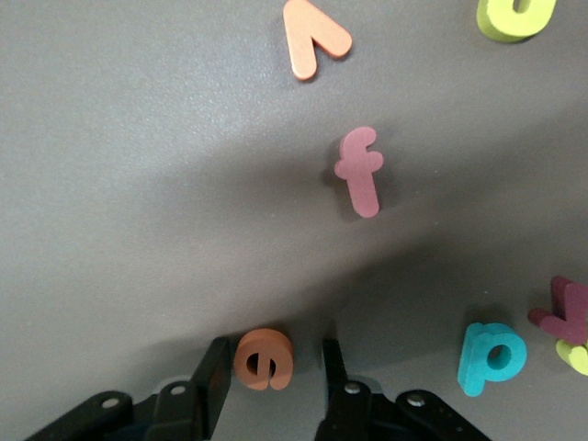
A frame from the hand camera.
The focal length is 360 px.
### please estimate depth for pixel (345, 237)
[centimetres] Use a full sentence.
The camera is separated from pixel (345, 237) by 14.4 centimeters.

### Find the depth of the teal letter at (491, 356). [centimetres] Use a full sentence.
The distance between the lens and the teal letter at (491, 356) is 15.6 centimeters.

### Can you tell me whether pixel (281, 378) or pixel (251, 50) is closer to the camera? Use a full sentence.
In this photo, of pixel (281, 378) and pixel (251, 50), the one closer to the camera is pixel (251, 50).

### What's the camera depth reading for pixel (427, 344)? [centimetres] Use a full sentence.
The distance between the lens and pixel (427, 344) is 15.5 centimeters.

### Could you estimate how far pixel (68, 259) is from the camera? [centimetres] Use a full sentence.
The distance between the lens and pixel (68, 259) is 14.3 centimeters.

